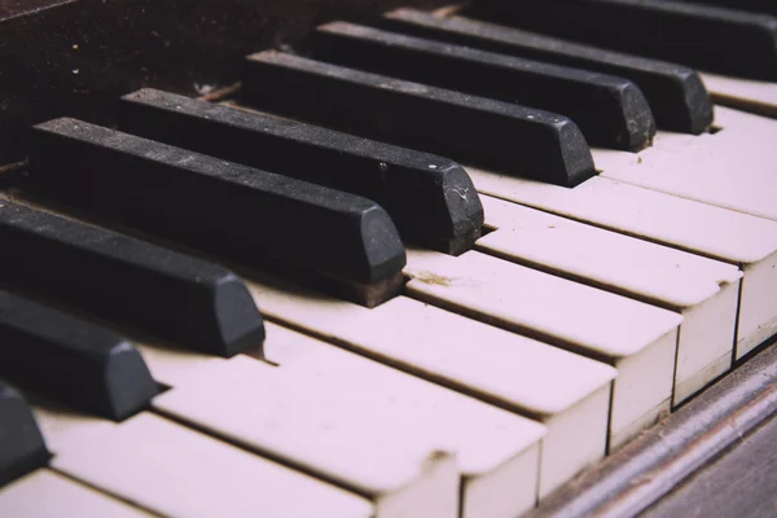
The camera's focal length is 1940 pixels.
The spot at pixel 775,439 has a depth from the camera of 376 mm.
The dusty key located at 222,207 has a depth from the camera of 397 mm.
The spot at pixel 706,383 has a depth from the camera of 387 mm.
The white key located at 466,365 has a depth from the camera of 354 mm.
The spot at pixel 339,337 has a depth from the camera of 365 mm.
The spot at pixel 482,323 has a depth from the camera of 373 mm.
